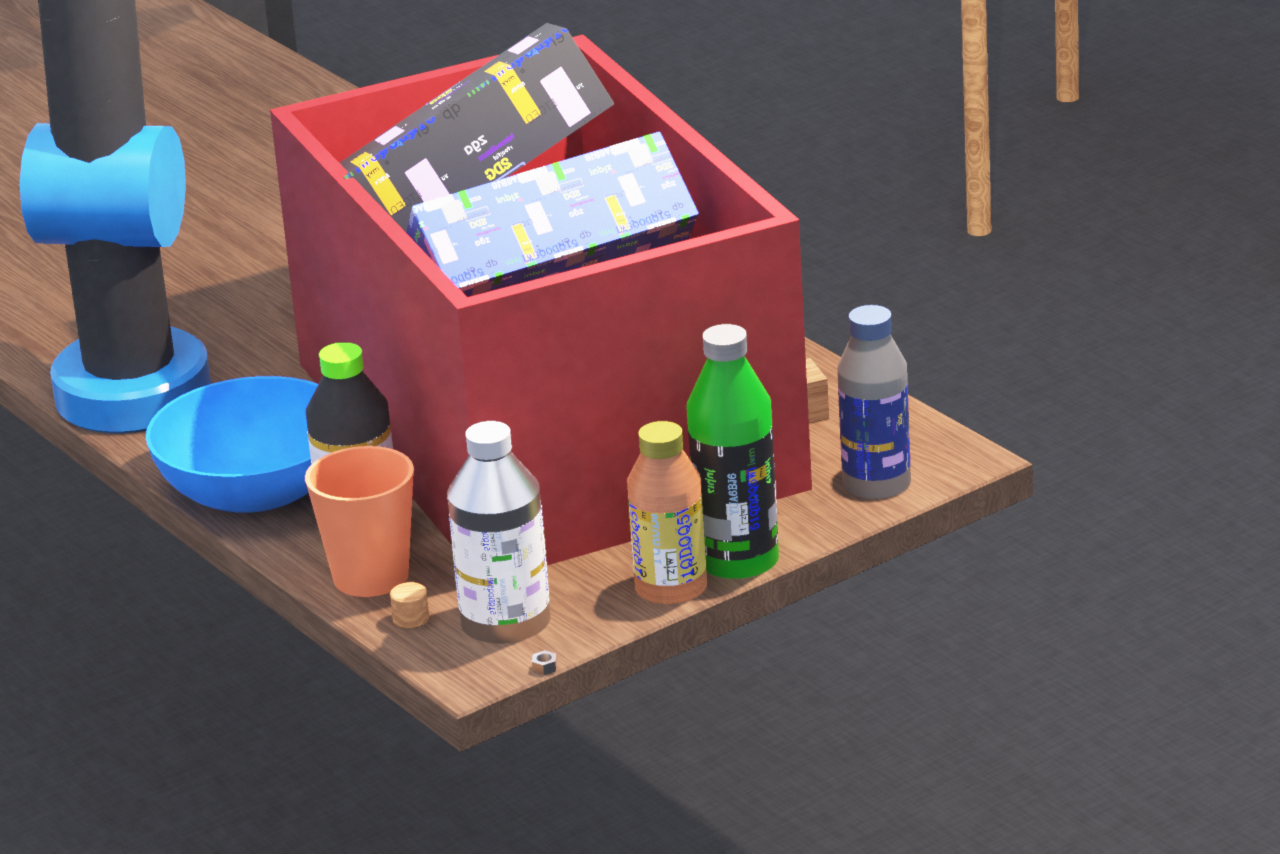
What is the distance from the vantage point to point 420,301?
9.266 feet

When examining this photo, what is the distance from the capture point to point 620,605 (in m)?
2.819

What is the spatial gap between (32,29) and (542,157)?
812 millimetres

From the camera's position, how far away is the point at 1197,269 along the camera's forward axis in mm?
4581

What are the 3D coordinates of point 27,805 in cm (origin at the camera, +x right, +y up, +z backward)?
(-57.5, -35.5, -378.0)

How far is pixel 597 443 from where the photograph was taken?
2.845m

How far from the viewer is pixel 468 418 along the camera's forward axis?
2791mm

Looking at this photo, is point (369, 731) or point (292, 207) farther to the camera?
point (369, 731)

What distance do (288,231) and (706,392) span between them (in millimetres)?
462

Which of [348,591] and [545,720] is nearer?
[348,591]

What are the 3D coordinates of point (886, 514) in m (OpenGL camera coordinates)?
(0.178, -0.063, -2.905)

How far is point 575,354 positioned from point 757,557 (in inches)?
7.63

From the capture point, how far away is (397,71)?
5.206 m

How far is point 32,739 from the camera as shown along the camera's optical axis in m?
3.879

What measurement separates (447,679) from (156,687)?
1.248 metres

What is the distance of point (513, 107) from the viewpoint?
2960mm
